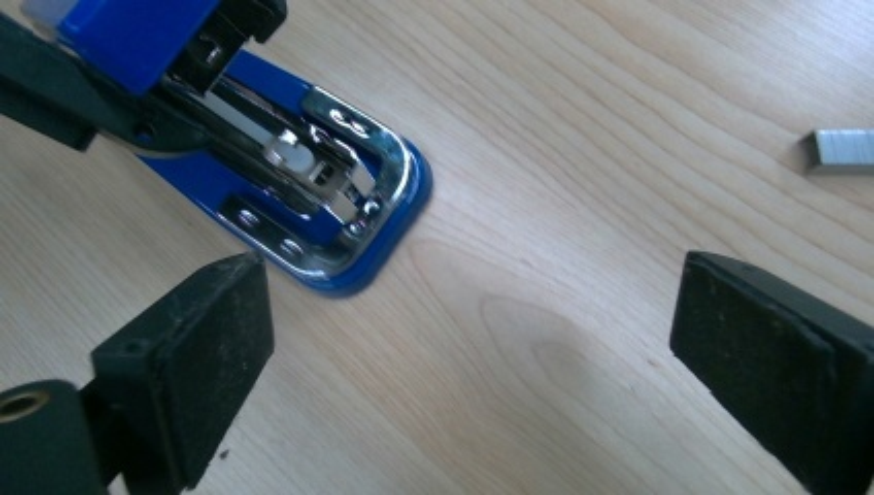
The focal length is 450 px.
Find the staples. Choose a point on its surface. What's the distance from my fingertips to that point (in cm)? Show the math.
Where the fingertips would meet: pixel (471, 273), depth ≈ 11.2 cm
Staples: pixel (839, 149), depth ≈ 14.2 cm
Forward = object depth − fingertip depth = 14.2 − 11.2 = 3.0 cm
Right of the fingertips ≈ 12.0 cm
Down from the fingertips ≈ -3.8 cm
Total distance = √(forward² + right² + down²) = √(3.0² + 12.0² + (-3.8)²) = 12.9 cm
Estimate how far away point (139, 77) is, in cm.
8.2
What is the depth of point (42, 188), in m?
0.163
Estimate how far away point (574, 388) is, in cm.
13.5
